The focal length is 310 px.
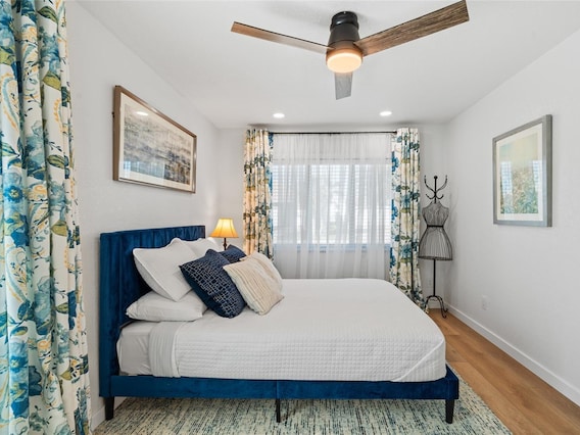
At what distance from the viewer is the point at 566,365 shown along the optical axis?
213cm

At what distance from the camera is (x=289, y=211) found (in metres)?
4.31

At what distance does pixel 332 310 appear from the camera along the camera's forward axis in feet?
7.35

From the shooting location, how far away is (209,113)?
3.82 meters

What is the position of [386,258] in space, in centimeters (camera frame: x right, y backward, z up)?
(136, -424, -58)

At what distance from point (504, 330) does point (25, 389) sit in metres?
3.52

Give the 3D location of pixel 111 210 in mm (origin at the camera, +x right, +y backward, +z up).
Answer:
(-1203, -2136, 45)

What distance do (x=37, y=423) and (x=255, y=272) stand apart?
4.67 feet

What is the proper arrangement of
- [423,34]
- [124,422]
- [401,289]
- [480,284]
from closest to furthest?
[423,34] → [124,422] → [480,284] → [401,289]

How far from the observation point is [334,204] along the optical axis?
4.25m

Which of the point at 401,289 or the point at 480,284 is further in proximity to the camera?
the point at 401,289

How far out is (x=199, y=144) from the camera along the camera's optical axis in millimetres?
3749

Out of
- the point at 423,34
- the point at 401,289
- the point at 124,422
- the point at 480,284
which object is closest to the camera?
the point at 423,34

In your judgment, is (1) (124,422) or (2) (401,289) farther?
(2) (401,289)

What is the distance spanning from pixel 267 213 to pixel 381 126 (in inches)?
78.5

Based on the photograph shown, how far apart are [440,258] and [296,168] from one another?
2230 mm

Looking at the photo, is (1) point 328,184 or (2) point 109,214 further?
(1) point 328,184

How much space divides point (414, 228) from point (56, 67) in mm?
3887

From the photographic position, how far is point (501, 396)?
2.14m

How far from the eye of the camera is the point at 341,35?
1.85 m

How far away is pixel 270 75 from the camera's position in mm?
2731

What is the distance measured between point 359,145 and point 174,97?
95.5 inches

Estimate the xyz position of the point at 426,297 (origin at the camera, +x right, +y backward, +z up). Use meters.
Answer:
(1.89, -4.16, -1.11)
